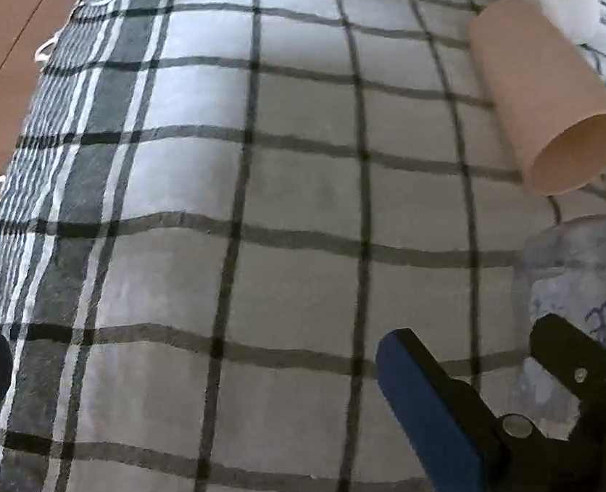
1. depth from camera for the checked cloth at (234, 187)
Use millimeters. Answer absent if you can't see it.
208
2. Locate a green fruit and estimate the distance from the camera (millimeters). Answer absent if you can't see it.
absent
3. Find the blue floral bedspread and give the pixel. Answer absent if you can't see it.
absent
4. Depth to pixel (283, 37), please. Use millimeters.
254
